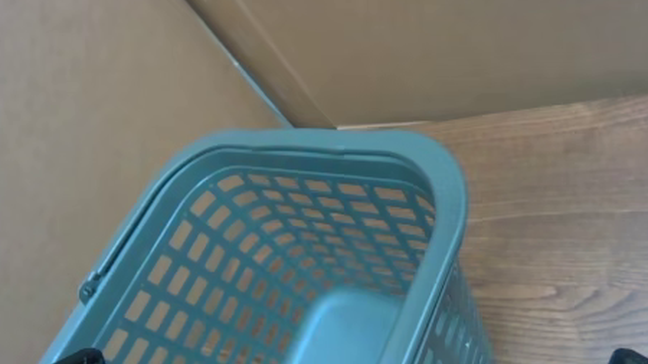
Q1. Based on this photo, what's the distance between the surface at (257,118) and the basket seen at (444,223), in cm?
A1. 65.0 cm.

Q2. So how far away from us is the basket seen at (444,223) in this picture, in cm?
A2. 24.5 cm.

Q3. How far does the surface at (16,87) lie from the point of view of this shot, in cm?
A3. 53.9 cm.

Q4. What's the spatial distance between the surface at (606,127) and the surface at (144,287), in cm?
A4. 53.5 cm.

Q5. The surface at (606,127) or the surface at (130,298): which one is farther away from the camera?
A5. The surface at (606,127).

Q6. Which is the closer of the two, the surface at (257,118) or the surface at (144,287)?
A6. The surface at (144,287).

